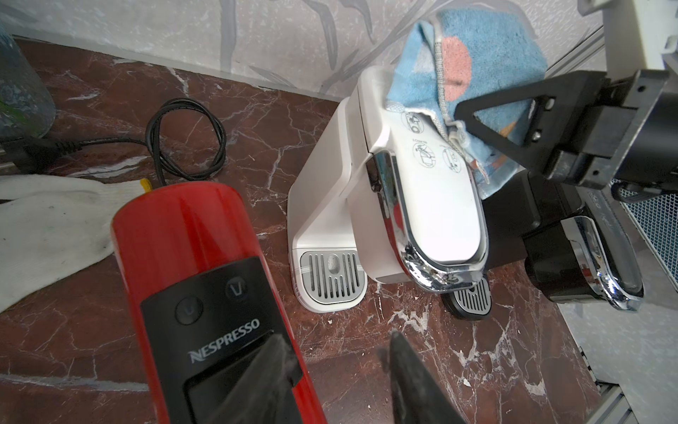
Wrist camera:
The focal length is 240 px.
1. Camera distance of the blue cloth at [488, 62] in centimetres? Return JSON.
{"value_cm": 19.2}
2. Does the red Nespresso machine at [190, 249] appear deeper in the image than the white coffee machine at [433, 198]? Return JSON.
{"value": false}
3. Estimate the true distance between the blue cloth at [488, 62] and the red Nespresso machine at [190, 249]. I need it in centimetres. Return JSON.
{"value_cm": 25.0}
4. Depth check: is the point at [150, 383] in front of the point at [263, 142] from the camera's point of view? Return JSON.
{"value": true}
5. Is the point at [294, 362] nearer to the camera than the point at [79, 62], or the other way round? Return JSON.
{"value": "point at [294, 362]"}
